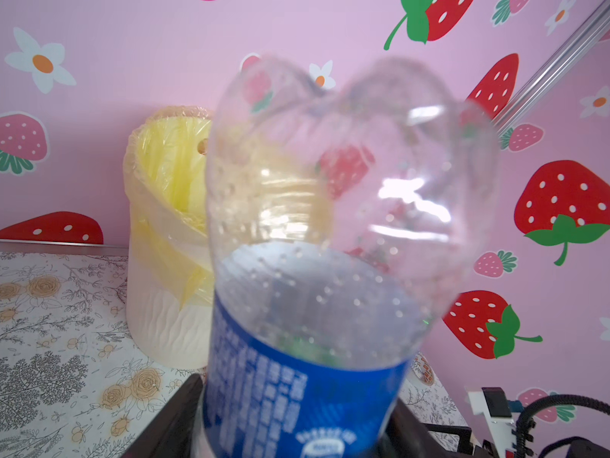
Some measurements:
I'm trying to tell which is farther from the camera, pixel <134, 65> or pixel <514, 367>.
pixel <514, 367>
Is the gap between the camera and pixel <44, 229> smaller than 200 millimeters? Write 1 for yes and 0 for no.
0
What distance is pixel <102, 235> from the camera at in millimeters?
480
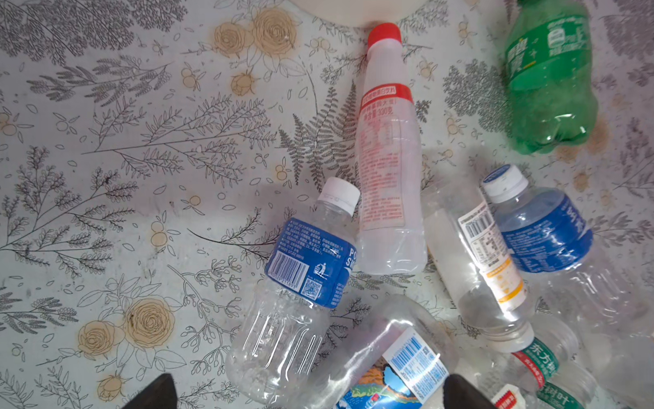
I'm trying to tell which is farther from the camera, pixel <130, 386> or pixel <622, 364>.
pixel <622, 364>
Is the gap between the camera and pixel <324, 135> smaller than 100 millimeters? Write 1 for yes and 0 for no.
0
What distance is pixel <359, 274> from the camera at in millimeters?
260
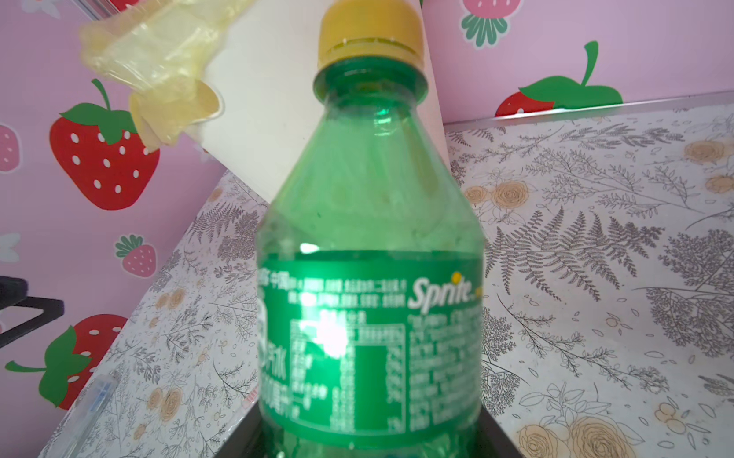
I'm trying to tell which is farther from the camera, pixel <668, 279> or pixel <660, 97>.
pixel <660, 97>
Is the gap between the camera and pixel <589, 49> smaller than 100 millimeters? Write 1 for yes and 0 for no.
0
What distance is pixel <566, 274> from the camera at in millimeters?
286
